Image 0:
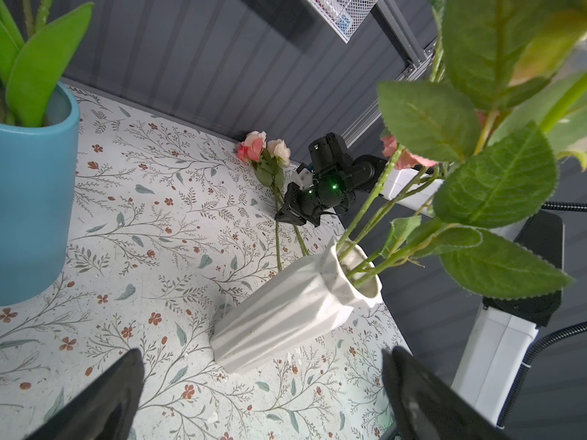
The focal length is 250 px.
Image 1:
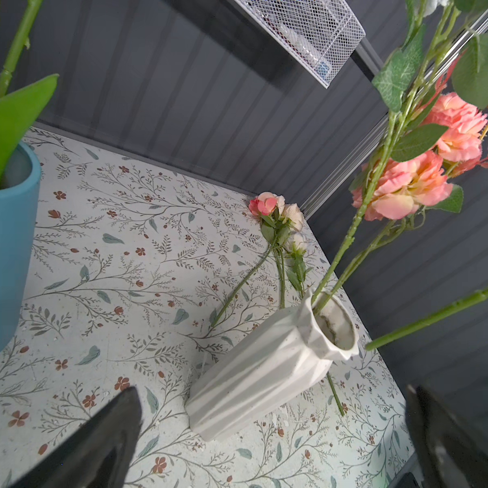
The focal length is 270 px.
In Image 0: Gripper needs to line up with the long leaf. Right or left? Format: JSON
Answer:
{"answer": "left"}
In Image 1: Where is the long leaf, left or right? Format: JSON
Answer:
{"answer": "left"}
